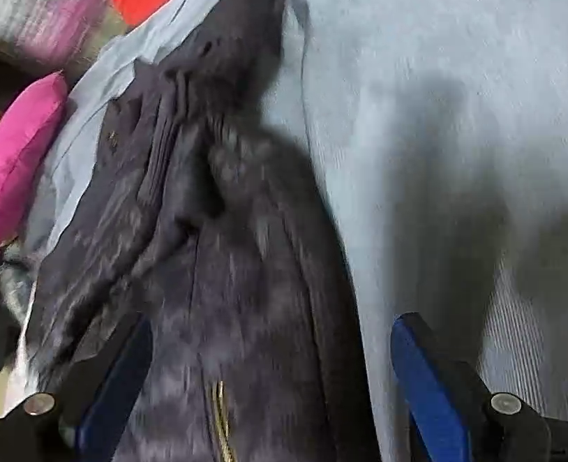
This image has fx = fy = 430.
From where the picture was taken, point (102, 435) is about 7.7 centimetres away.
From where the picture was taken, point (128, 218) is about 29.0 centimetres away.
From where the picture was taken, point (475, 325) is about 13.5 centimetres away.
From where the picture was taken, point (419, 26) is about 19.1 centimetres away.
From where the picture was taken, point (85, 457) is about 6.9 centimetres away.
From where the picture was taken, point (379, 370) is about 13.7 centimetres away.
